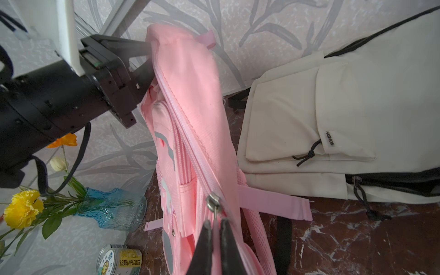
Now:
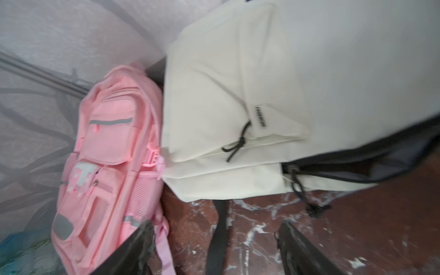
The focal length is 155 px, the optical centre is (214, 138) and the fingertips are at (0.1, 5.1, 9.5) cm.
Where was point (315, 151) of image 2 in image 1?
[379, 170]
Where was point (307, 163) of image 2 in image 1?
[371, 177]
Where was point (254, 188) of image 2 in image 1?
[320, 190]
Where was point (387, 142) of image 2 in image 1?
out of view
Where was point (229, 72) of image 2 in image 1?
[303, 105]
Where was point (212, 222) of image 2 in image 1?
[272, 216]
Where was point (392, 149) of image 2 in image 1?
out of view
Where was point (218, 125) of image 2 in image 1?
[291, 140]
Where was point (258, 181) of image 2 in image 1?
[324, 184]
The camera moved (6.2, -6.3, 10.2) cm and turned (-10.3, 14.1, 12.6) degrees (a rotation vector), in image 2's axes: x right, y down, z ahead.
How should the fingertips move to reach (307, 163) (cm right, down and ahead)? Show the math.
In image 1: (371, 177)
Lens distortion: small
Without the rotation = (371, 177) rotated by (10.3, -14.1, -12.6) degrees = (308, 119)
Disparity in y = 119 - 163 = -44 px
Pixels from centre = 119 - 138 = -19 px
Depth = (focal length × move down - pixels from centre × move ahead) / disparity = (155 × (-6.3) - (-19) × 10.2) / (-44) = (-976.5 - (-193.8)) / (-44) = -782.7 / (-44) = 17.8 cm
Right of the camera ≈ 10.7 cm
Down from the camera ≈ 2.7 cm
From the fingertips = (right, down, depth) - fingertips = (10.7, 2.7, 17.8) - (0.1, 5.1, 9.5) = (10.6, -2.4, 8.3) cm
Would closing now pinch that exact spot? no
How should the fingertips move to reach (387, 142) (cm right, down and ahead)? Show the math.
In image 1: out of view, so can't triangulate
Estimated depth ≈ 14.3 cm
Right of the camera = (x - centre x) × depth / focal length = (387 - 214) × 14.3 / 155 = 16.0 cm
Down from the camera = (y - centre y) × depth / focal length = (142 - 138) × 14.3 / 155 = 0.4 cm
From the fingertips = (right, down, depth) - fingertips = (16.0, 0.4, 14.3) - (0.1, 5.1, 9.5) = (15.9, -4.7, 4.8) cm
Would closing now pinch that exact spot? no
